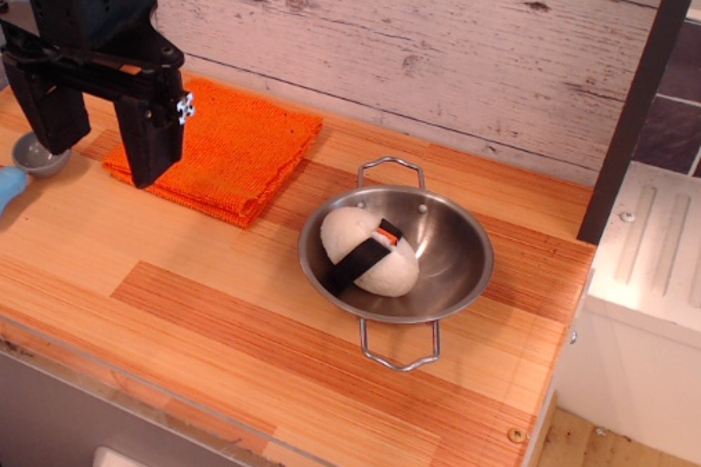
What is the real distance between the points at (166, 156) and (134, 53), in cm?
5.7
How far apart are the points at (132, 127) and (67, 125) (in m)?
0.067
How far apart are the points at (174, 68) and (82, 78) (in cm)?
5.1
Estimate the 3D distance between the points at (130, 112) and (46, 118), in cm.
6.5
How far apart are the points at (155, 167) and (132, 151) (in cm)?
1.2
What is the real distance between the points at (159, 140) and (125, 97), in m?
0.033
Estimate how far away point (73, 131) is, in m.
0.403
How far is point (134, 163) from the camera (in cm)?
36.0
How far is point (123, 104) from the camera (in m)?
0.337
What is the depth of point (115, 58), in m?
0.331
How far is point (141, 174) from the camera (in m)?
0.363
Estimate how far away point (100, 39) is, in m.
0.338
